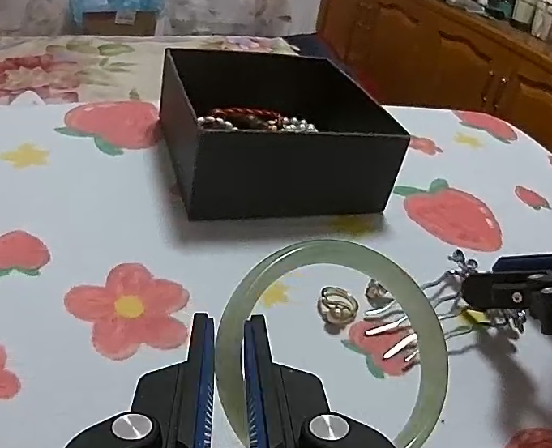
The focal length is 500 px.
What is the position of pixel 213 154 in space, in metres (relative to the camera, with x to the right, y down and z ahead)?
(-0.031, -0.035, 0.249)

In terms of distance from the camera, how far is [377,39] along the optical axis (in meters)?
1.96

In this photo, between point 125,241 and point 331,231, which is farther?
point 331,231

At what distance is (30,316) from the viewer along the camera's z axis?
7.73 inches

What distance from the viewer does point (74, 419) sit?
164 mm

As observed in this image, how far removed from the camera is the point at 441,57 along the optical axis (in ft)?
5.42

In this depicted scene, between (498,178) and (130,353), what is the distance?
339 millimetres

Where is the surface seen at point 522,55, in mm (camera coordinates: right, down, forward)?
(770, -506, 1341)

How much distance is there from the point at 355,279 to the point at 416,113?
275 millimetres

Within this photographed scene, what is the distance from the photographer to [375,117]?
31.8 centimetres

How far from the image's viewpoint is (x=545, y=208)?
0.38 m

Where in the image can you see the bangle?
(425,385)

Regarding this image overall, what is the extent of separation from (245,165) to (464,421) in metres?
0.17

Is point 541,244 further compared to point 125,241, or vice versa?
point 541,244

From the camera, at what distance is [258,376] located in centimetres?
9.9

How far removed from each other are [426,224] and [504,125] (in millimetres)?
280

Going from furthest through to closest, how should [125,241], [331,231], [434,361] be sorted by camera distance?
[331,231], [125,241], [434,361]

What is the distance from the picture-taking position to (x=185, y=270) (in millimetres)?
241
